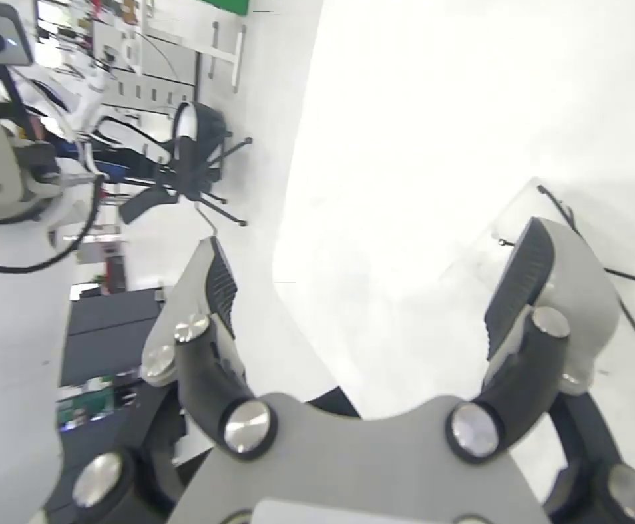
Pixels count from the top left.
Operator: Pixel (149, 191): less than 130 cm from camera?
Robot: No.
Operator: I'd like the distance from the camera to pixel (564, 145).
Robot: 14.8 cm.
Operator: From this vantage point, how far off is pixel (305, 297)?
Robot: 42.2 cm.
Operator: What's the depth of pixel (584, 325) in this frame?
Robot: 6.6 cm.
